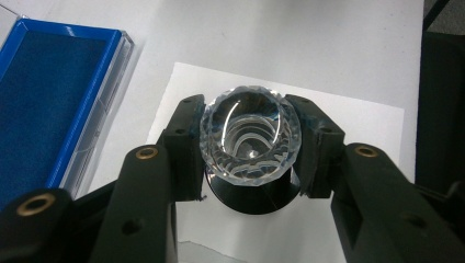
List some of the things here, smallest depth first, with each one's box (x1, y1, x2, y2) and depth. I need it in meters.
1. white paper sheet: [147, 64, 404, 263], 0.124 m
2. blue ink pad: [0, 19, 134, 209], 0.153 m

